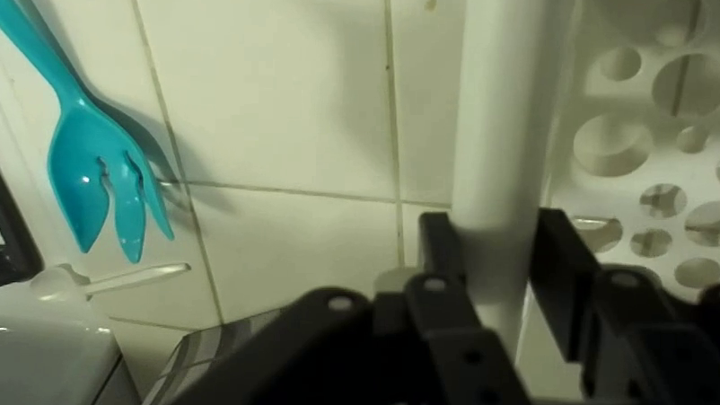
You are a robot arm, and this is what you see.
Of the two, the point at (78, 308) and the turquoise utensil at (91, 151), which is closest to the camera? The turquoise utensil at (91, 151), I think.
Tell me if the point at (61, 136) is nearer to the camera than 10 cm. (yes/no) no
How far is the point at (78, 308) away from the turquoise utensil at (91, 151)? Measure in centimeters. Roughly 14.9 cm.
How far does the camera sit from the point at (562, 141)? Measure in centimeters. Somewhere near 26.3 cm.
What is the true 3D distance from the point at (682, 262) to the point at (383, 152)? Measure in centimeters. Close to 13.8 cm.
